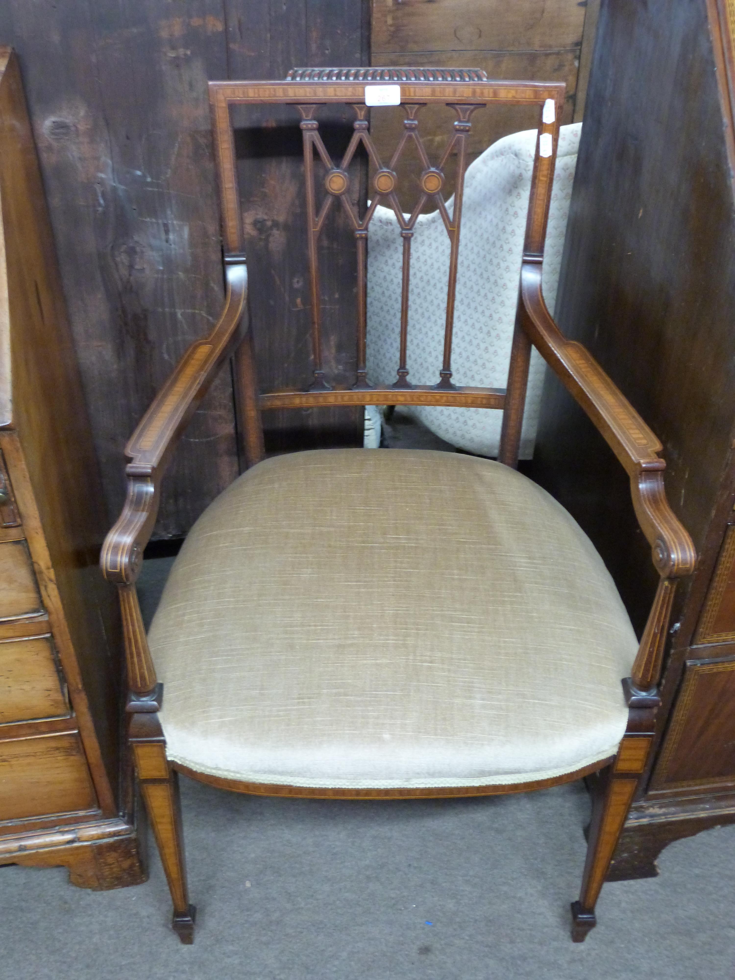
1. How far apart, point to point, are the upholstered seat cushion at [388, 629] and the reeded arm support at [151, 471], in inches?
About 12.4 inches.
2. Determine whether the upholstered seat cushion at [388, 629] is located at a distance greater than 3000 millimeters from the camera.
No.
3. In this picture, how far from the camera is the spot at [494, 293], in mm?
About 2018 millimeters.
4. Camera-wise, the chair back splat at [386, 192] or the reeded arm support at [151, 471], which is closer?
The reeded arm support.
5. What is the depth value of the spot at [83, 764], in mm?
About 1538 millimeters.
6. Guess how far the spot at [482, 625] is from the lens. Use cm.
About 138.9 centimeters.
